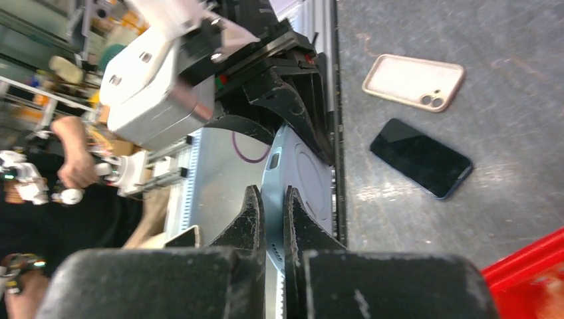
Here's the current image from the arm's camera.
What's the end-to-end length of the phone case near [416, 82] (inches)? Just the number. 6.1
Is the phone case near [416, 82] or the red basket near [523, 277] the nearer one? red basket
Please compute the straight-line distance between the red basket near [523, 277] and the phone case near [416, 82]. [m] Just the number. 0.387
